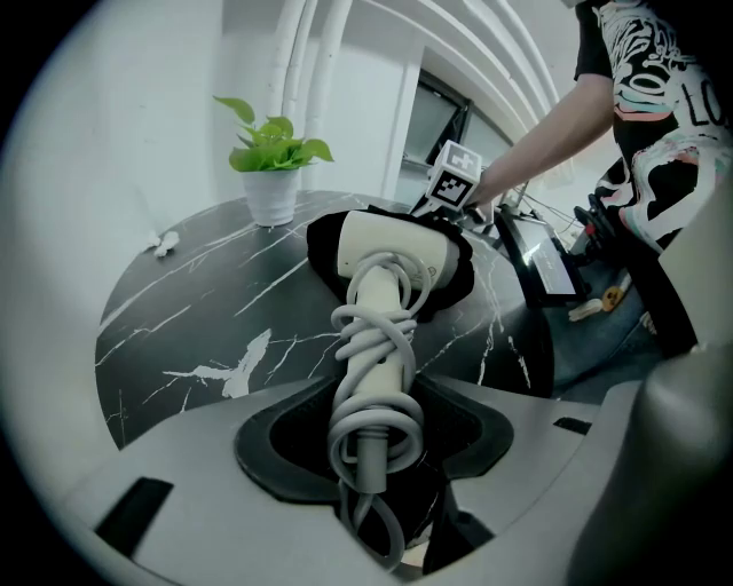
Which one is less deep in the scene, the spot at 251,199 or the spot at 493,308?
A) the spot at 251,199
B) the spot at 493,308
B) the spot at 493,308

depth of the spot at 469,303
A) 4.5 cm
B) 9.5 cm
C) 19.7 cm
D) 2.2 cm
C) 19.7 cm

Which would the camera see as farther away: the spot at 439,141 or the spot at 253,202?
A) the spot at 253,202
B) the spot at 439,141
B) the spot at 439,141

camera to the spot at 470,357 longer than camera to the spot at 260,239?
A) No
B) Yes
A) No

